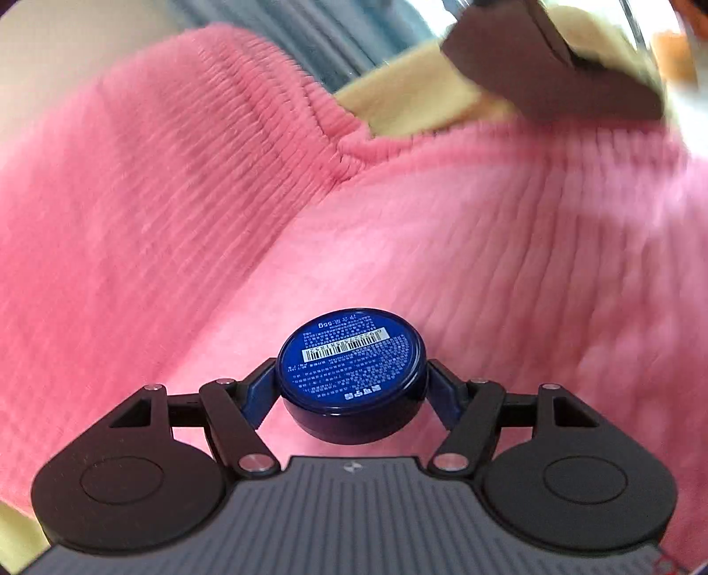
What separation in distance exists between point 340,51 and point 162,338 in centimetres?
56.9

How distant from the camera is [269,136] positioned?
498 millimetres

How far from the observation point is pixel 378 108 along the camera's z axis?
47.5 cm

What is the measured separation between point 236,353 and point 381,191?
0.263 m

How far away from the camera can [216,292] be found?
16.24 inches

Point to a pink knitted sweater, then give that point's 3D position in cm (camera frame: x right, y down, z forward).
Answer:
(221,221), at (-18.8, -9.6, 42.9)

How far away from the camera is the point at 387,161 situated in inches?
18.28

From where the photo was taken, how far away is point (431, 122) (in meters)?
0.439

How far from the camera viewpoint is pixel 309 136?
19.77 inches

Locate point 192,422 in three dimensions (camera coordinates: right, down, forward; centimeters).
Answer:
(-5.1, 4.1, 8.8)

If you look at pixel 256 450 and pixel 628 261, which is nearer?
pixel 256 450

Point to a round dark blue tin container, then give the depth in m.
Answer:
(352, 374), 0.119 m

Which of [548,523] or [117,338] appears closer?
[548,523]

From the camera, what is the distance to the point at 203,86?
0.417 metres

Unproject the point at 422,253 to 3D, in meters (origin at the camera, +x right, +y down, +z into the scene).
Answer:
(0.052, -0.029, 0.254)

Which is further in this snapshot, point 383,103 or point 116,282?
point 383,103

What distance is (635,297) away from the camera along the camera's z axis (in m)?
0.108

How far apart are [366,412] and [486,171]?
27.2cm

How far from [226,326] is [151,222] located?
6.56 inches
